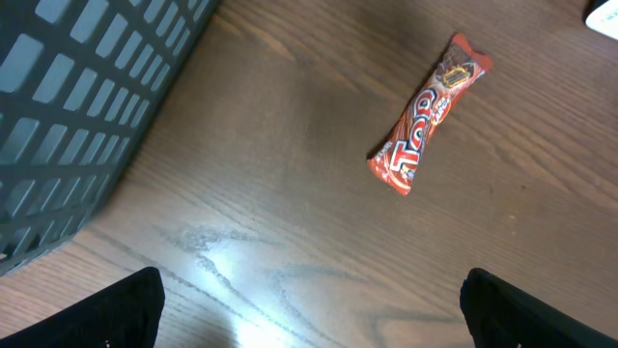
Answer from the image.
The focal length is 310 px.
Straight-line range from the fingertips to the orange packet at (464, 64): 32.9 cm.
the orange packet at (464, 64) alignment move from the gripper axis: Right by 16.5 cm; up by 3.1 cm.
